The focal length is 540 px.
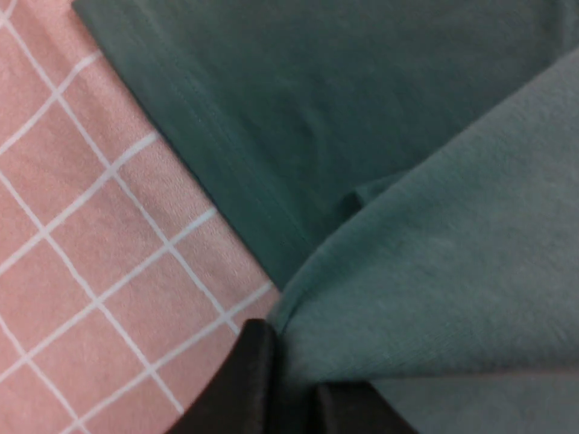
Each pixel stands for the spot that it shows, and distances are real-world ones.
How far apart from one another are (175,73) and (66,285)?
0.111 meters

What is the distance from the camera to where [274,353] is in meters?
0.101

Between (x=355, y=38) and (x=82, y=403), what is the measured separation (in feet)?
0.680

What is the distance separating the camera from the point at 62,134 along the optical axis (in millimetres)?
242

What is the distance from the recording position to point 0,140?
0.247 m

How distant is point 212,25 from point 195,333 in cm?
13.3

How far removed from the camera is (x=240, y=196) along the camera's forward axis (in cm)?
23.1

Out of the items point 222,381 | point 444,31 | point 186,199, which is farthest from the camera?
point 186,199

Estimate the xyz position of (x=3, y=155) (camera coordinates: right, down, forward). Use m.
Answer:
(-0.131, -0.028, 0.248)

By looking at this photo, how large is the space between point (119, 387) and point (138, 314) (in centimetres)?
3.8

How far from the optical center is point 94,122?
237mm

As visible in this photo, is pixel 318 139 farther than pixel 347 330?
Yes

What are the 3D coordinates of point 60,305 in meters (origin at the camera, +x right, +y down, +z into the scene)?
(-0.108, 0.042, 0.254)

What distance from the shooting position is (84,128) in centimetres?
23.9

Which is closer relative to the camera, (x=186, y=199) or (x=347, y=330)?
(x=347, y=330)

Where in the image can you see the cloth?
(427, 253)

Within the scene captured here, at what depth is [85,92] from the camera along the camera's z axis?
0.774 ft

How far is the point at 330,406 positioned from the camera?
0.264 feet
